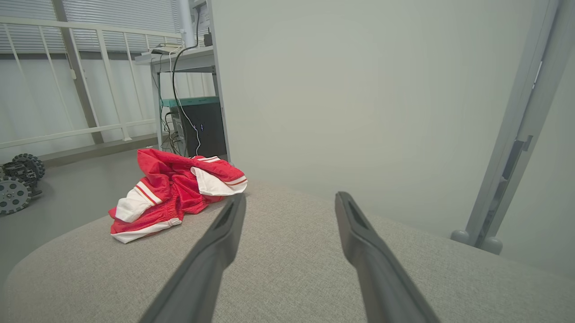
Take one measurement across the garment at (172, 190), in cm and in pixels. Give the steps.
True span: about 14.3 cm
Endpoints: (158, 150), (183, 218)
Apparent span = sqrt((183 - 158)^2 + (218 - 150)^2) = 72 px
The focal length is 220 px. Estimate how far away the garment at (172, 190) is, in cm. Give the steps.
Depth = focal length * true span / apparent span = 220 * 14.3 / 72 = 43.7 cm
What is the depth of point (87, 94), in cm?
221.3
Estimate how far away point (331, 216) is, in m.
0.416
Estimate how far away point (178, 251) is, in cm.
32.4
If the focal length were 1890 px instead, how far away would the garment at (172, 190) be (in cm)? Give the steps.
Depth = focal length * true span / apparent span = 1890 * 14.3 / 72 = 375.4 cm
